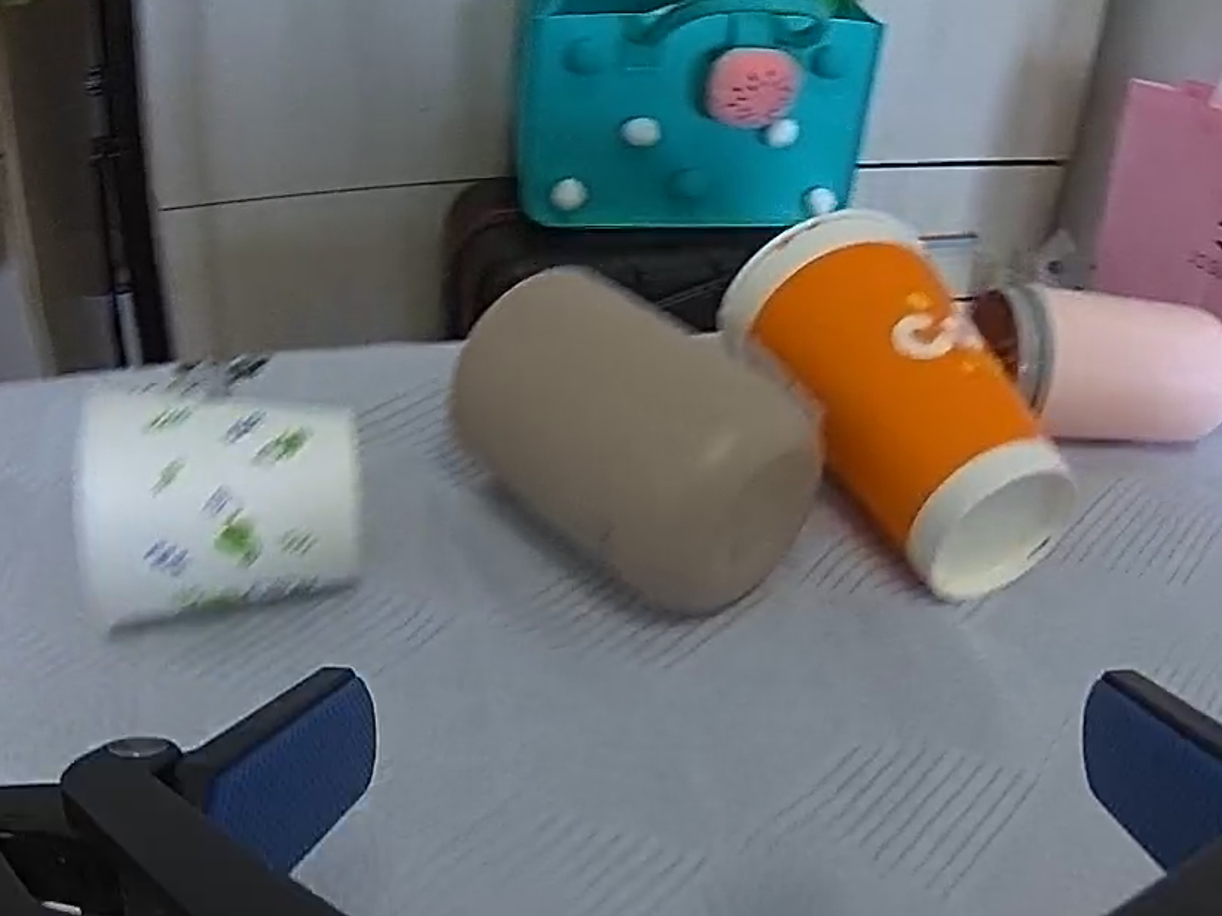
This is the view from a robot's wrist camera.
Looking at the picture, what's the actual width of the tan cup @ (674, 465)? A rough figure will do.
7 cm

which is deeper the teal bag or the white leaf-print paper cup @ (204, 505)
the teal bag

How long is the tan cup @ (674, 465) in reality? A rough figure will do.
12 cm

What distance is the pink bottle from the camera at? A rough figure will do.
42 cm

What's the distance to the tan cup @ (674, 465) from the camera position? A rough figure will do.
31 cm

